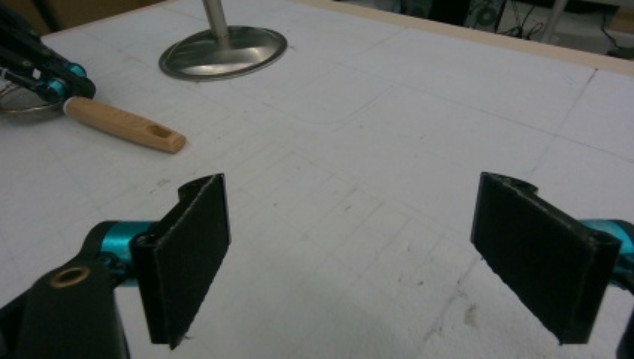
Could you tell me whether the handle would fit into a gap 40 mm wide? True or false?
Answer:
True.
